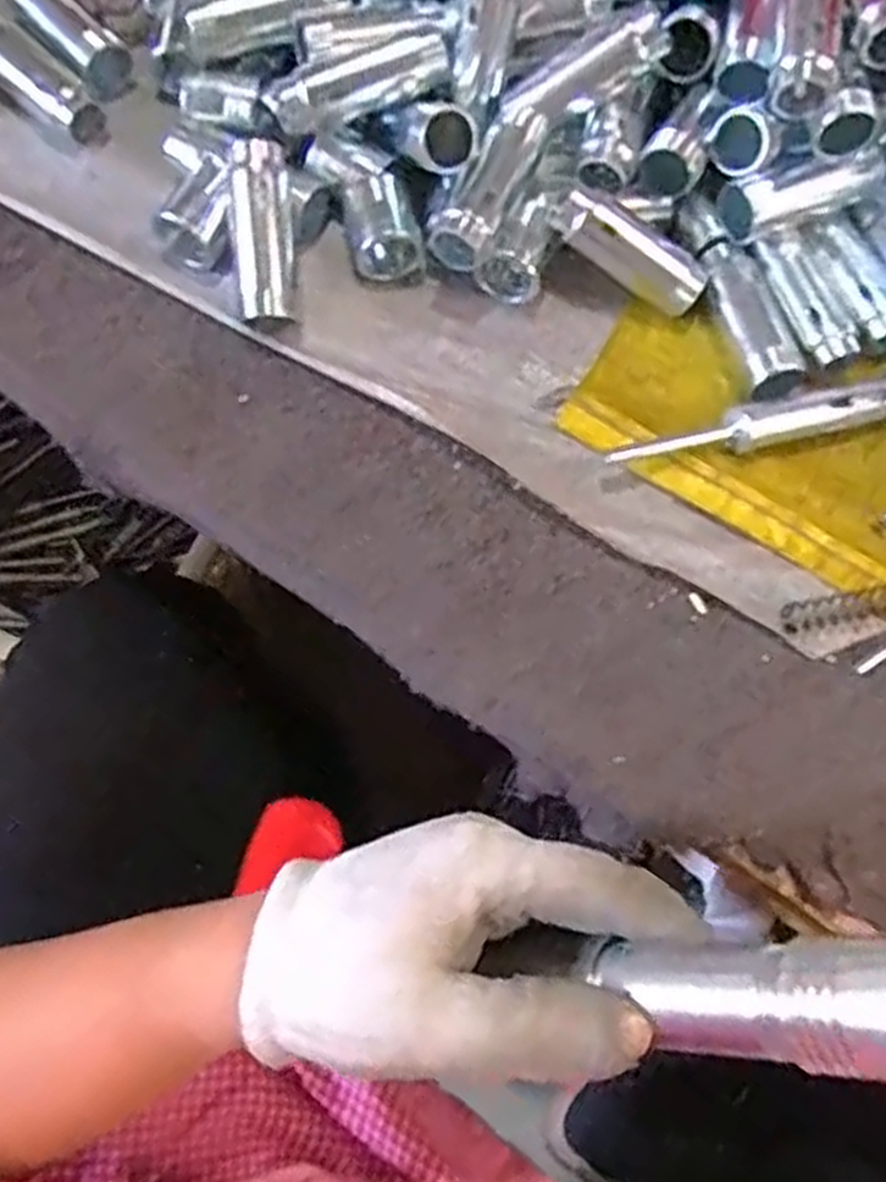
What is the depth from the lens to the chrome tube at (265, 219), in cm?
38.5
